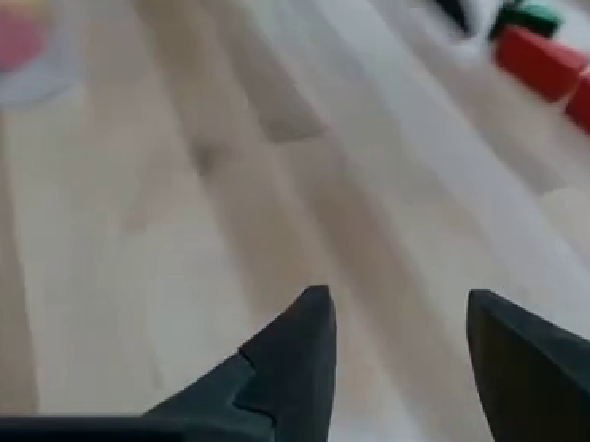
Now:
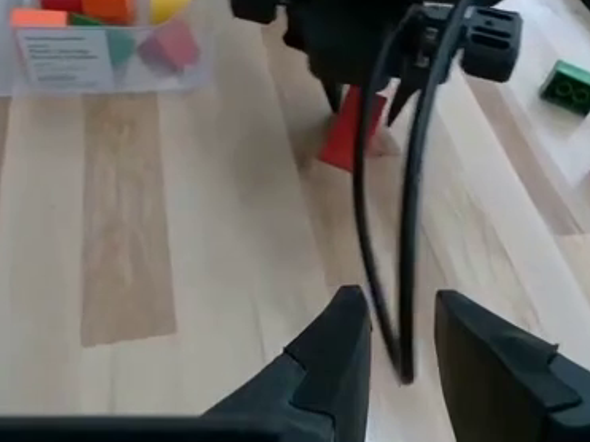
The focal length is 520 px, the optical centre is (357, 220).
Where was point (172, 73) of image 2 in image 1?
[17, 79]
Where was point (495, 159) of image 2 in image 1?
[446, 118]
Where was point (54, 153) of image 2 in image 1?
out of view
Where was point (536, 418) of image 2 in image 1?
on the gripper
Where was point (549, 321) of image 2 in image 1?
[543, 299]
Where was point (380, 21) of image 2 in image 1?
moved
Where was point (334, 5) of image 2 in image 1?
moved
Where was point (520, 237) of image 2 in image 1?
[493, 206]
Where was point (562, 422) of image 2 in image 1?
on the gripper
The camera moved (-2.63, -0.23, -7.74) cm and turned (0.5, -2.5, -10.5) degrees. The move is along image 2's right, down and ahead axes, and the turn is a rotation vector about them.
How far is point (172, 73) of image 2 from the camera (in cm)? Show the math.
In image 1: (17, 79)
Lens distortion: small
Without the rotation = (17, 79) rotated by (-0.5, 2.5, 10.5) degrees = (79, 32)
Parallax in x = 79 − 172 = -93 px
Pixels from centre = 79 − 357 = -278 px
Depth = (focal length × move right − pixels from centre × move ahead) / parallax = (520 × (-2.63) − (-278) × (-7.74)) / (-93) = (-1367.6 − 2151.72) / (-93) = -3519.32 / (-93) = 37.8 cm
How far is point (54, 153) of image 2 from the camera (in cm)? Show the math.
In image 1: out of view, so can't triangulate
Depth ≈ 32.0 cm
